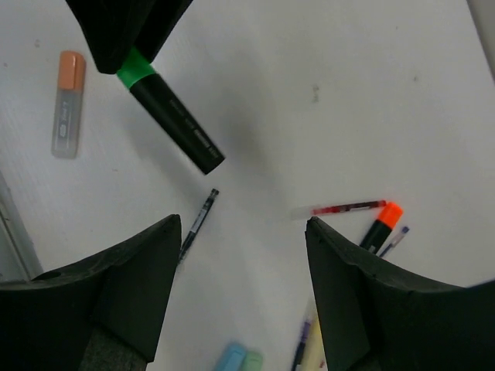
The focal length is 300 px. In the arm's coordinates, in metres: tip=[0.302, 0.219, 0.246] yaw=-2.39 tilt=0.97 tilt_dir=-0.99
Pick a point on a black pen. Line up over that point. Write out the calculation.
Black pen: at (210, 200)
Going straight down, the gripper lands at: (207, 212)
Error right in the image ≈ 0.003 m
Error up in the image ≈ 0.015 m
Image right, in the arm's axes = (cos(yaw), sin(yaw)) = (cos(-2.39), sin(-2.39)) = (-0.731, -0.683)
Image up, in the arm's axes = (-sin(yaw), cos(yaw)) = (0.683, -0.731)
Move = error right · image right + error up · image up = 0.003 · (-0.731, -0.683) + 0.015 · (0.683, -0.731) = (0.008, -0.013) m
Target = tip + move = (0.302, 0.219) + (0.008, -0.013) = (0.310, 0.206) m
Distance to move = √(0.008² + (-0.013)²) = 0.015 m
Already lined up (within 0.02 m)? 0.015 < 0.02, so yes
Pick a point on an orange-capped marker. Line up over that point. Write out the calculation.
Orange-capped marker: at (390, 214)
Going straight down, the gripper lands at: (207, 212)
Error right in the image ≈ 0.250 m
Error up in the image ≈ -0.004 m
Image right, in the arm's axes = (cos(yaw), sin(yaw)) = (cos(-2.39), sin(-2.39)) = (-0.731, -0.683)
Image up, in the arm's axes = (-sin(yaw), cos(yaw)) = (0.683, -0.731)
Move = error right · image right + error up · image up = 0.250 · (-0.731, -0.683) + (-0.004) · (0.683, -0.731) = (-0.185, -0.168) m
Target = tip + move = (0.302, 0.219) + (-0.185, -0.168) = (0.117, 0.051) m
Distance to move = √((-0.185)² + (-0.168)²) = 0.250 m
Already lined up (within 0.02 m)? 0.250 ≥ 0.02, so no
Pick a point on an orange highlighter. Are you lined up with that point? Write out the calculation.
Orange highlighter: at (71, 66)
Going straight down, the gripper lands at: (207, 212)
Error right in the image ≈ -0.153 m
Error up in the image ≈ 0.162 m
Image right, in the arm's axes = (cos(yaw), sin(yaw)) = (cos(-2.39), sin(-2.39)) = (-0.731, -0.683)
Image up, in the arm's axes = (-sin(yaw), cos(yaw)) = (0.683, -0.731)
Move = error right · image right + error up · image up = -0.153 · (-0.731, -0.683) + 0.162 · (0.683, -0.731) = (0.222, -0.014) m
Target = tip + move = (0.302, 0.219) + (0.222, -0.014) = (0.524, 0.205) m
Distance to move = √(0.222² + (-0.014)²) = 0.222 m
Lined up (within 0.02 m)? 0.222 ≥ 0.02, so no
